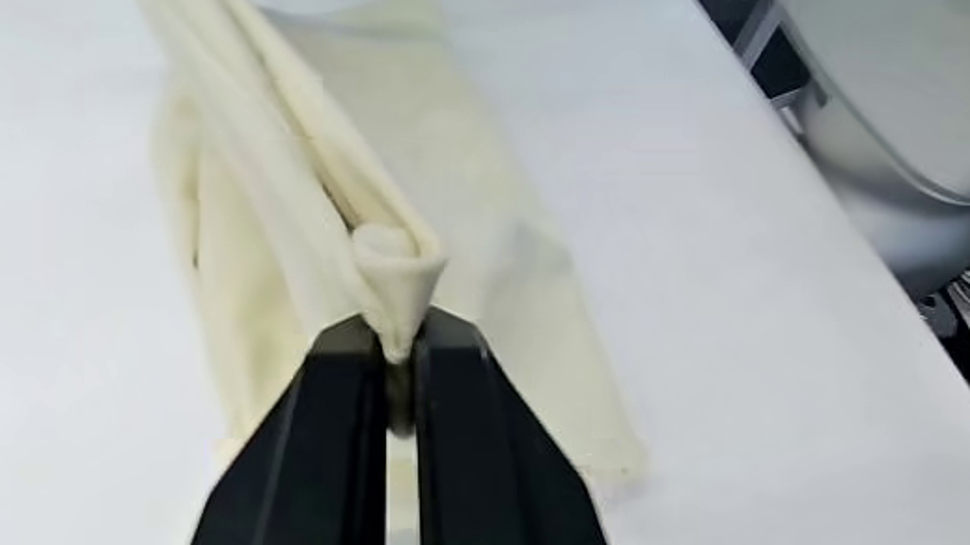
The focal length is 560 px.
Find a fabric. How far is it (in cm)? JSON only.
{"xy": [303, 129], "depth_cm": 11.4}
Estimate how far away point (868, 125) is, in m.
0.230
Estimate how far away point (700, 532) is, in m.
0.176
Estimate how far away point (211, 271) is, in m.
0.227
